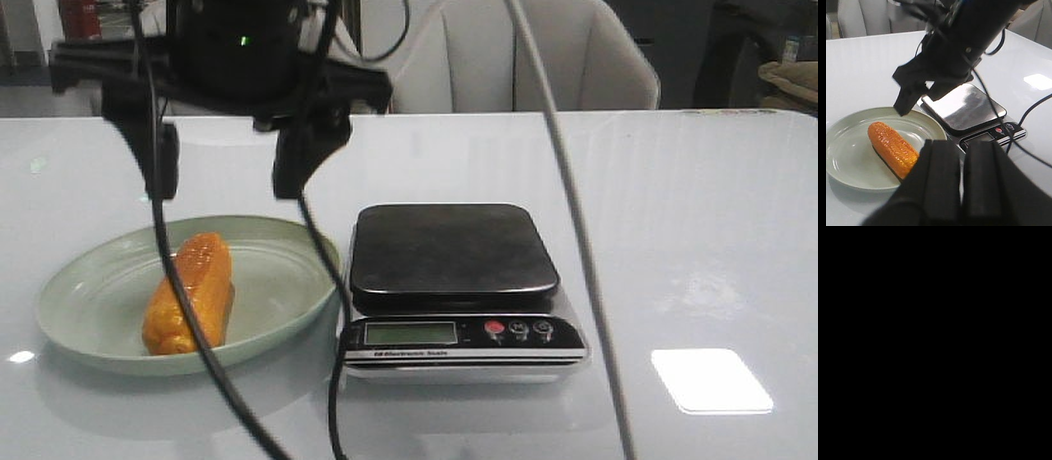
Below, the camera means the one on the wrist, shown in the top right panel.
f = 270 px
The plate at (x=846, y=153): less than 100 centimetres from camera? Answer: Yep
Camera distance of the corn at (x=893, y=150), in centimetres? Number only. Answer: 41.6
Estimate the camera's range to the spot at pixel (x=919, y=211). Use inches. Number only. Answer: 2.7
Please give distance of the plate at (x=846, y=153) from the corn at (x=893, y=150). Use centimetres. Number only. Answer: 8.8
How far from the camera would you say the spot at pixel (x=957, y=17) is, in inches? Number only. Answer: 11.7
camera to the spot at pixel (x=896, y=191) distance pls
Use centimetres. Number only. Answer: 8.0
